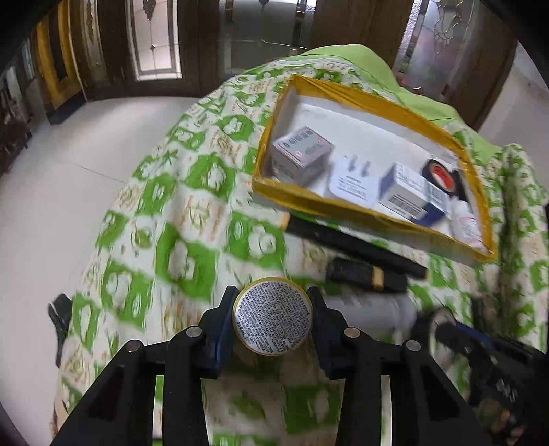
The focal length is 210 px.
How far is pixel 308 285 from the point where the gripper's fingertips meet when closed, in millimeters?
29

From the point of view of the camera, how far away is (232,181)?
0.553ft

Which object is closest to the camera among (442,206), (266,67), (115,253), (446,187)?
(115,253)

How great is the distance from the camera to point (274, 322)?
0.303ft

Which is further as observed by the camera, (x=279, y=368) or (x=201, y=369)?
(x=279, y=368)

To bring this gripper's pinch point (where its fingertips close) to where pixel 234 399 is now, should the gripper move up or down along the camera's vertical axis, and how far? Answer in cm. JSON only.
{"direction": "down", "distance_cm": 6.2}

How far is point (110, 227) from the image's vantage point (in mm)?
135

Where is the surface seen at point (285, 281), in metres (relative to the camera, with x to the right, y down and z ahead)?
(0.007, 0.022, 0.101)

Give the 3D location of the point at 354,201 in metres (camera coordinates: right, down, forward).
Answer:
(0.065, -0.027, 0.152)

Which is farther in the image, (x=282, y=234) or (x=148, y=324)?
(x=282, y=234)

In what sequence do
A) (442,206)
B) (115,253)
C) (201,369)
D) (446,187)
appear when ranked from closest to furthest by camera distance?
(201,369), (115,253), (442,206), (446,187)

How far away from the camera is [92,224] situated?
629 mm

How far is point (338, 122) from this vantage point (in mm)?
236

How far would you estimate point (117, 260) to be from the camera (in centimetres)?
11.9

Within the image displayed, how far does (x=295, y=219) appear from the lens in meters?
0.155

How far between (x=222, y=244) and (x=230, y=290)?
4.1 cm

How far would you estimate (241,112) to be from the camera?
0.682 ft

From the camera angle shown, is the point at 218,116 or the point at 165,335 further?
the point at 218,116

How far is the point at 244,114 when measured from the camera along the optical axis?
0.211 meters

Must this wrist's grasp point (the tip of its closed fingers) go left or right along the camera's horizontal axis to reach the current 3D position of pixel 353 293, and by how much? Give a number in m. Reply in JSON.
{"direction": "right", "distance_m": 0.062}

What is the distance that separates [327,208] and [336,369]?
0.366ft

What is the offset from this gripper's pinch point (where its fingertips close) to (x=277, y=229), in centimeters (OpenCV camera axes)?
(0.5, -4.0, 2.9)

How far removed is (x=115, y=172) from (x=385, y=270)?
1.090 m

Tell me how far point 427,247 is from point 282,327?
16.2cm

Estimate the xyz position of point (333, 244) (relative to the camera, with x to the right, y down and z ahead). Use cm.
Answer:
(4.7, 0.6, 15.3)

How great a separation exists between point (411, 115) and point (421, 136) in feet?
0.130

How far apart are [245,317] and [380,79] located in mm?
426
